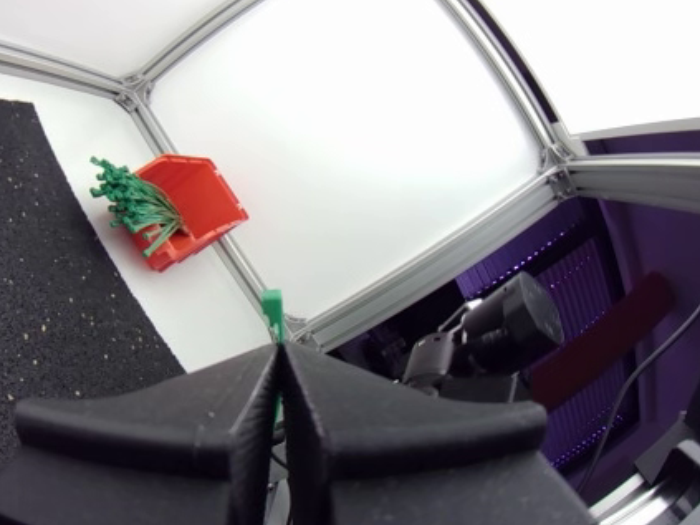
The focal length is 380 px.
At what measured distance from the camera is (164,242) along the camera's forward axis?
47.5cm

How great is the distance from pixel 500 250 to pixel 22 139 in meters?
2.800

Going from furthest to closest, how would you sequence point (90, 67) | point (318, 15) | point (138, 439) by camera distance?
point (318, 15), point (90, 67), point (138, 439)

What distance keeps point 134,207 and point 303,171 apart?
17.20 inches

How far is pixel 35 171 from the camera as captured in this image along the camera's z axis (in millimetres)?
341

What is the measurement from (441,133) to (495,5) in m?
0.317

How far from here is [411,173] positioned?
788 mm

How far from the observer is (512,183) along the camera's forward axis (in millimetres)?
792

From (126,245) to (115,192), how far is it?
0.134 meters

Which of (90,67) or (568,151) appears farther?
(568,151)

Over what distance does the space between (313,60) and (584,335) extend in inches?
95.93

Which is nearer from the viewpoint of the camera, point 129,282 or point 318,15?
point 129,282

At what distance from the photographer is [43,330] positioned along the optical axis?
268 millimetres

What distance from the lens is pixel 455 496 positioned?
37mm

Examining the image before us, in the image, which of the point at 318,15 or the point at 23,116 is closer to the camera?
the point at 23,116

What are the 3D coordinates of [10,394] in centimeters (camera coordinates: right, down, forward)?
(-26.9, 11.6, 19.9)

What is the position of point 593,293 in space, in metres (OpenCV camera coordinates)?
(2.018, 0.268, 2.609)

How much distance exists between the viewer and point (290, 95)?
747 mm

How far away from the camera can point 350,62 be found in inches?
28.78

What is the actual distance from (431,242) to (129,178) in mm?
619

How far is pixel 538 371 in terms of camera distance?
2.253m

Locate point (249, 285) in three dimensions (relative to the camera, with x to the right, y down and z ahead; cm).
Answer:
(-22.3, 5.2, 81.1)

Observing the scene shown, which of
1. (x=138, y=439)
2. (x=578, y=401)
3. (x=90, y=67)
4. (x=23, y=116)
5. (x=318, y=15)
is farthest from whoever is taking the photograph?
(x=578, y=401)
